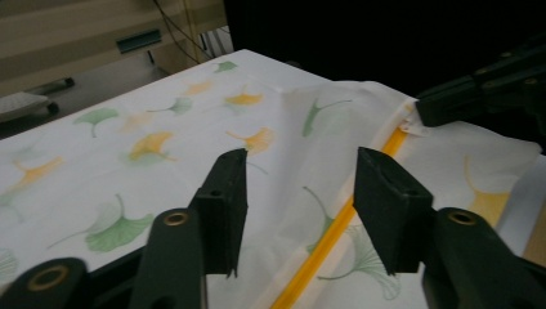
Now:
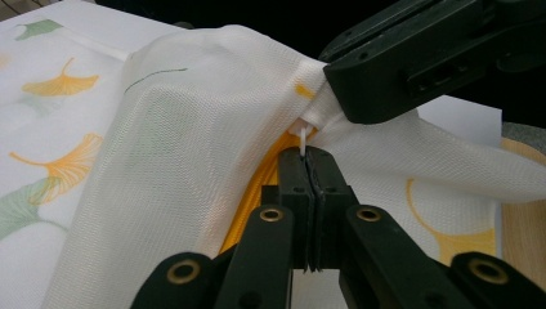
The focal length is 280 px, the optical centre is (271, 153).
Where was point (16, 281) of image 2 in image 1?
hidden
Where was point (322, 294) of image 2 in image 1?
hidden
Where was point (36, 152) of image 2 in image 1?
[236, 133]
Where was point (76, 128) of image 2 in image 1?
[255, 123]
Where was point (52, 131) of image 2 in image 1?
[242, 124]
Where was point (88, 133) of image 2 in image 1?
[261, 126]
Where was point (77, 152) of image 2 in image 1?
[257, 135]
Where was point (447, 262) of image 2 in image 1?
hidden
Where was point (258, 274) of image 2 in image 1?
on the gripper
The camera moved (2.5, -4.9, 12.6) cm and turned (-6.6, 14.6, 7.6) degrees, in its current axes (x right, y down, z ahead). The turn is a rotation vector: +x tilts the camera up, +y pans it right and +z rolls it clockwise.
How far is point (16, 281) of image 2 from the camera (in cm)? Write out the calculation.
In image 1: hidden, so can't triangulate
Depth by eye ~ 12.9 cm
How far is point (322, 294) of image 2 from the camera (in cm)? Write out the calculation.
In image 1: hidden, so can't triangulate
Depth by eye ~ 12.5 cm
